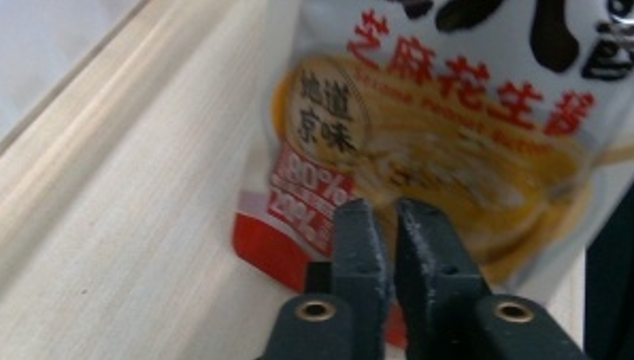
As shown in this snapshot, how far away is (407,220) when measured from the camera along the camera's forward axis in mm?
93

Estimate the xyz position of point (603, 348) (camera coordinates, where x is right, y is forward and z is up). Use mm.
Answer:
(160, 242, -94)

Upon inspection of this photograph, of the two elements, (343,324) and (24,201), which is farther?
(24,201)

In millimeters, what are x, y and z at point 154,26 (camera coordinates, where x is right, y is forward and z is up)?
(-69, 204, 65)

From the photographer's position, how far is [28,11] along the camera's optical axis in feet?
0.464

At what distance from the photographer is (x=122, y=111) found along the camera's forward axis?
0.177m

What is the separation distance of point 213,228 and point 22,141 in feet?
0.238

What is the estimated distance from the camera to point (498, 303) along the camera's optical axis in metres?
0.069

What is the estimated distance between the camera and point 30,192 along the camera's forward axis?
154 millimetres

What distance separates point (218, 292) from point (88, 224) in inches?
1.86

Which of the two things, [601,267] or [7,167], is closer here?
[7,167]

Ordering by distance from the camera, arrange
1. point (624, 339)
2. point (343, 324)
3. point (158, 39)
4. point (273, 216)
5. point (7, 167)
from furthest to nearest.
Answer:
point (624, 339), point (158, 39), point (7, 167), point (273, 216), point (343, 324)

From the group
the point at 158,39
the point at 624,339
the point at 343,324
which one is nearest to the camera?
the point at 343,324

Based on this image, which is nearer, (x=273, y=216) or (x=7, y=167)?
(x=273, y=216)

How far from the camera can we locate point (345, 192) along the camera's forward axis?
11.3cm

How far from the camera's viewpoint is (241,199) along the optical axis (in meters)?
0.145

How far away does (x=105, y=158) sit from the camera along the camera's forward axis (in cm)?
16.5

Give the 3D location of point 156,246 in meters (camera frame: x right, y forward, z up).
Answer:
(-0.051, 0.151, -0.021)

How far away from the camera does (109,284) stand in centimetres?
14.2

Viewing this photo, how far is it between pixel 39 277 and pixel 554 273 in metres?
0.142

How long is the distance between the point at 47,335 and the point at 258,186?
7.2cm

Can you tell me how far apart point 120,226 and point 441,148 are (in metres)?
0.105
